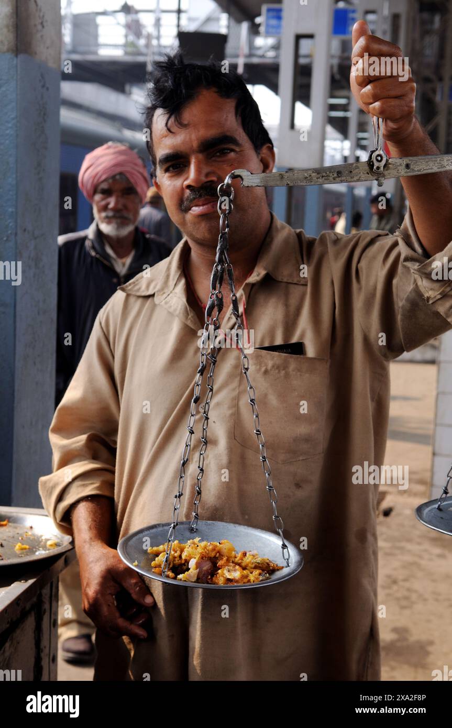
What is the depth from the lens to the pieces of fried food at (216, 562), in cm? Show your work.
Edge pixels: (150, 559), (284, 567)
Real size across the view ≈ 32.0 cm
Size in the image = √((284 − 150)² + (567 − 559)²) = 134 px
Focal length ≈ 730 px
Distance = focal length × real size / size in the image = 730 × 32.0 / 134 = 174.3 cm
